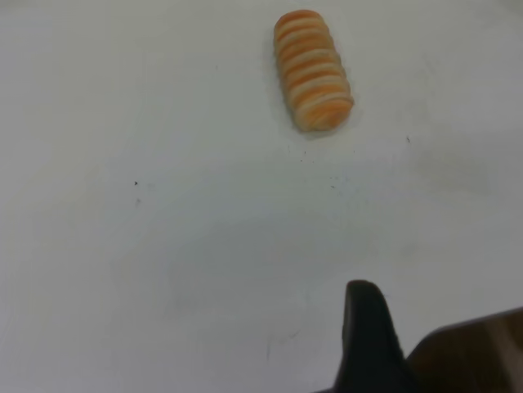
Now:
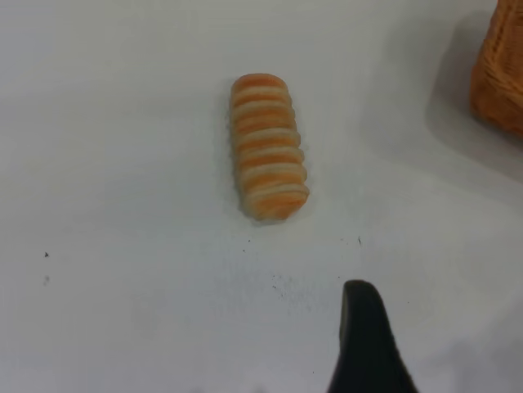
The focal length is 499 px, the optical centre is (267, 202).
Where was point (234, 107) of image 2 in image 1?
[277, 43]
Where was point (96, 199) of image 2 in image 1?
[169, 136]
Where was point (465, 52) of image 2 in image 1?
out of view
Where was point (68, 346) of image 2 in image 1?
[160, 250]
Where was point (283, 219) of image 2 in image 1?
[334, 131]
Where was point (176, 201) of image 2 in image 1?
[236, 129]
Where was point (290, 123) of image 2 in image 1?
[329, 46]
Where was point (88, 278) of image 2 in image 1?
[170, 197]
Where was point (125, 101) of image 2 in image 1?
[184, 57]
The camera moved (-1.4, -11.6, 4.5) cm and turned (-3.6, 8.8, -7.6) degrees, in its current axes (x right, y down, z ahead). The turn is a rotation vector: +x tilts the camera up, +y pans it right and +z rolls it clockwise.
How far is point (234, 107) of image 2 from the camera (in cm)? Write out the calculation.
Same point in image 1: (277, 43)
Lens distortion: small
With the camera's turn undone = (277, 43) rotated by (3.6, -8.8, 7.6) degrees = (223, 4)
Shift in y = 4 - 107 = -103 px
Pixels from centre = 4 - 202 = -198 px
Depth = (focal length * move down - pixels from centre * move ahead) / shift = (499 * (-11.6) - (-198) * 4.5) / (-103) = (-5788.4 - (-891)) / (-103) = -4897.4 / (-103) = 47.5 cm
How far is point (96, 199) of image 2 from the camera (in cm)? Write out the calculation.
Same point in image 1: (169, 136)
Lens distortion: small
With the camera's turn undone = (169, 136) rotated by (3.6, -8.8, 7.6) degrees = (97, 82)
Shift in y = 82 - 199 = -117 px
Pixels from centre = 82 - 202 = -120 px
Depth = (focal length * move down - pixels from centre * move ahead) / shift = (499 * (-11.6) - (-120) * 4.5) / (-117) = (-5788.4 - (-540)) / (-117) = -5248.4 / (-117) = 44.9 cm
